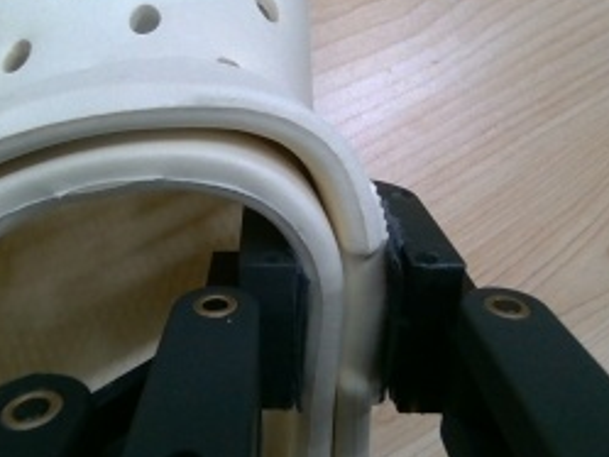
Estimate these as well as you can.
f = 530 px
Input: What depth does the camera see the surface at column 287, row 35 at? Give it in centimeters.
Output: The z-distance from the camera to the surface at column 287, row 35 is 10 centimeters.
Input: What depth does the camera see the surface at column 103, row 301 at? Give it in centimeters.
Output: The z-distance from the camera to the surface at column 103, row 301 is 15 centimeters.
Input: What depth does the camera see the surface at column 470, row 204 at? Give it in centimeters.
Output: The z-distance from the camera to the surface at column 470, row 204 is 19 centimeters.
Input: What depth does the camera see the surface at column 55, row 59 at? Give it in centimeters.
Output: The z-distance from the camera to the surface at column 55, row 59 is 9 centimeters.
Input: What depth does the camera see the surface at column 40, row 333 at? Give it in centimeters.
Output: The z-distance from the camera to the surface at column 40, row 333 is 14 centimeters.
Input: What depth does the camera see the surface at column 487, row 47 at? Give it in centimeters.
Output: The z-distance from the camera to the surface at column 487, row 47 is 21 centimeters.
